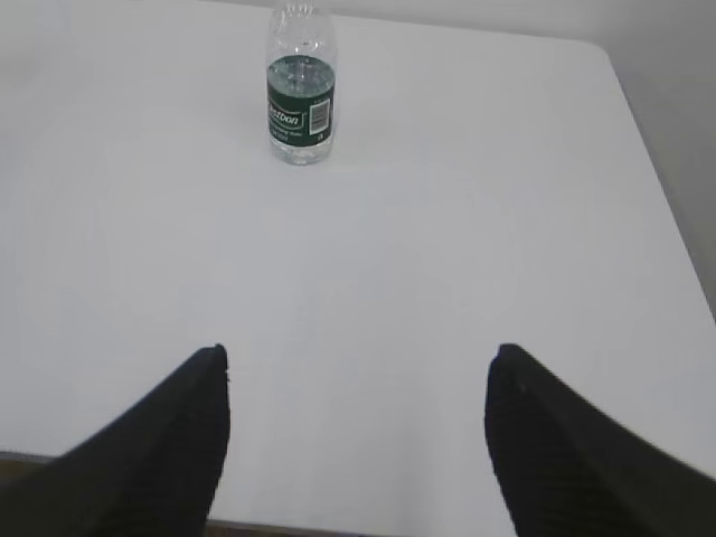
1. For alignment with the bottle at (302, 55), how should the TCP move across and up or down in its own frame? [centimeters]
3.4 cm to the left / 3.3 cm up
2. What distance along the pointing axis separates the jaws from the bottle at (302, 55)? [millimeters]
357 mm
